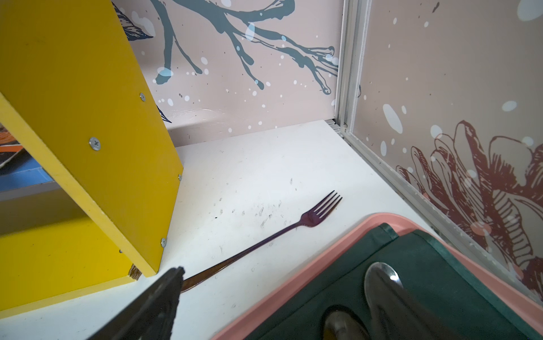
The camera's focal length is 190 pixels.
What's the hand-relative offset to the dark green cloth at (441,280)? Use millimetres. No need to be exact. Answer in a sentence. The fingertips need to go 151 mm to the right, 73 mm down and 50 mm forward.
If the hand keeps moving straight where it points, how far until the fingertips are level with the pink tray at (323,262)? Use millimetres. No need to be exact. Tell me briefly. About 76 mm.
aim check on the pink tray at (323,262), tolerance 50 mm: no
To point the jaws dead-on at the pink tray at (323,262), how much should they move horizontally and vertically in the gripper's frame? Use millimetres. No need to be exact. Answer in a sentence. It's 53 mm to the right and 85 mm down in the gripper's frame.
